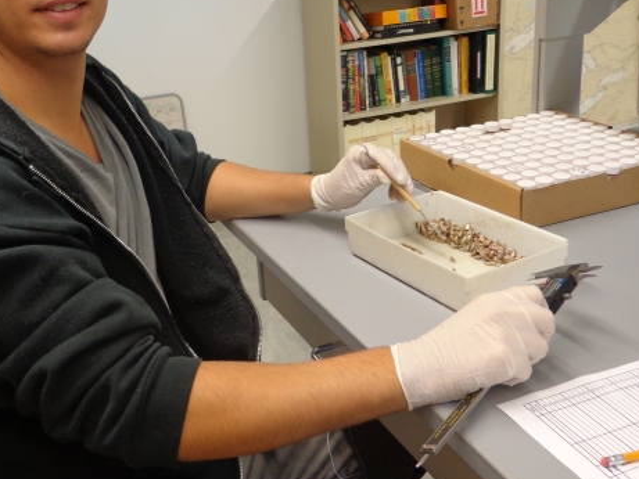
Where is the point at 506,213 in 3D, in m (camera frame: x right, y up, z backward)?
(0.30, 0.04, -1.21)

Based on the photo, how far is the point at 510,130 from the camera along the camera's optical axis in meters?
1.48

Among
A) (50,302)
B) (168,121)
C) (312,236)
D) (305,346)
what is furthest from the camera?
(168,121)

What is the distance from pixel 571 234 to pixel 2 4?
35.9 inches

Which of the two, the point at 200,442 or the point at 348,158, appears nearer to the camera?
the point at 200,442

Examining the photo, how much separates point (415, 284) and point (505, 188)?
26 centimetres

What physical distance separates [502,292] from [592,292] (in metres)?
0.22

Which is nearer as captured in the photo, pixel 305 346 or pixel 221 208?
pixel 221 208

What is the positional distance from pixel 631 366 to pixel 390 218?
0.46m

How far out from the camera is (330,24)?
3.17 meters

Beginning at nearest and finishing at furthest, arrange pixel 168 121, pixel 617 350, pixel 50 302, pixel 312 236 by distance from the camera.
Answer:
pixel 50 302
pixel 617 350
pixel 312 236
pixel 168 121

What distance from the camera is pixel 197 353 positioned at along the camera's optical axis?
1.24 m

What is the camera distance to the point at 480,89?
3.66m

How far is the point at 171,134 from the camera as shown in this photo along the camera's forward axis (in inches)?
53.6

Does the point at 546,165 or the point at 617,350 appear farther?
the point at 546,165

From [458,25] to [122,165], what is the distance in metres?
2.61

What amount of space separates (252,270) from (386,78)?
1.13 m

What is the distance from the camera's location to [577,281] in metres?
0.93

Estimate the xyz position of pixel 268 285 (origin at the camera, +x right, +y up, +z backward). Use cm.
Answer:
(-11, -9, -152)

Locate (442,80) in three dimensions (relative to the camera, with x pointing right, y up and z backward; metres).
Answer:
(0.59, 0.77, -3.59)

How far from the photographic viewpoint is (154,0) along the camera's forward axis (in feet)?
10.1

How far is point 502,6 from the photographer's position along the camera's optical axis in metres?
3.46

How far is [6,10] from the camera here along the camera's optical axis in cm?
95
